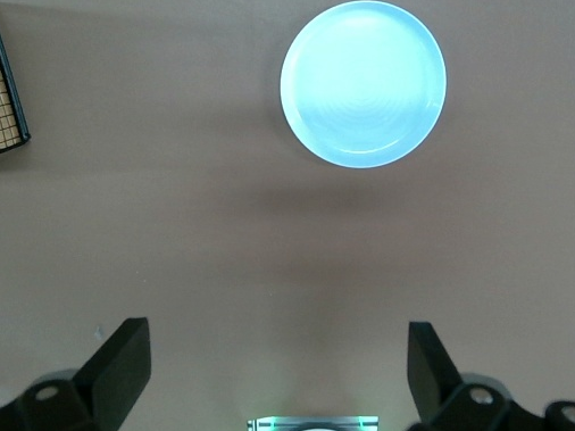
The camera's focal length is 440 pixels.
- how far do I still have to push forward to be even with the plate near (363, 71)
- approximately 35.6 cm
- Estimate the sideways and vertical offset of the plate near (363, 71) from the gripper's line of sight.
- 7.2 cm to the right; 13.5 cm up
